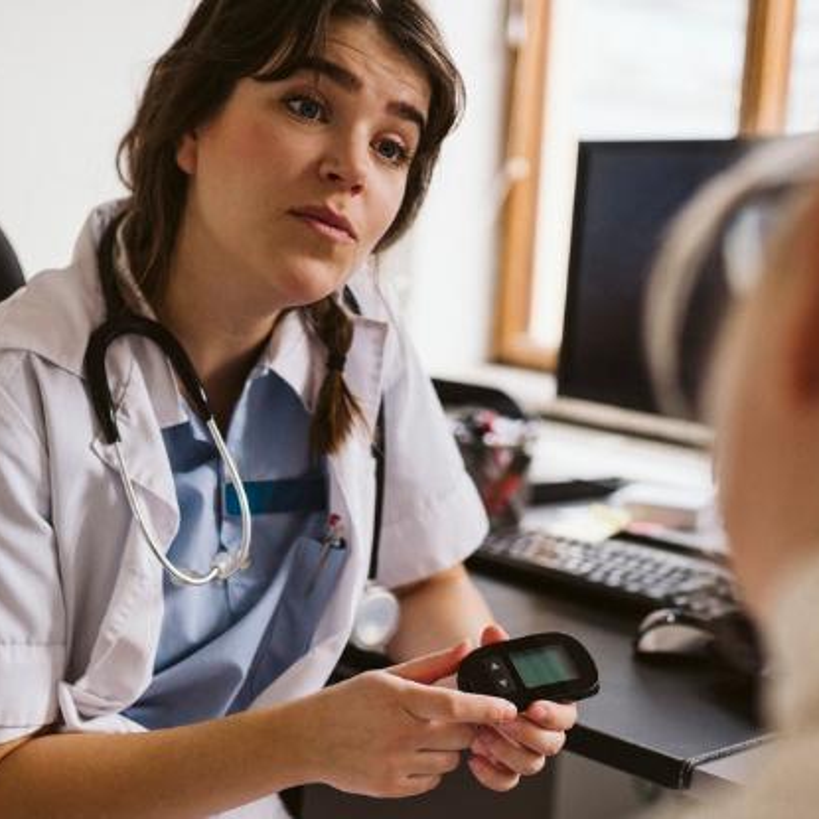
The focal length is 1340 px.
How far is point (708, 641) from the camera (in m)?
1.17
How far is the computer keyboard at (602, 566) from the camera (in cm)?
139.3
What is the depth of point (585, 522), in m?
1.59
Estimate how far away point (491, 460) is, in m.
1.59
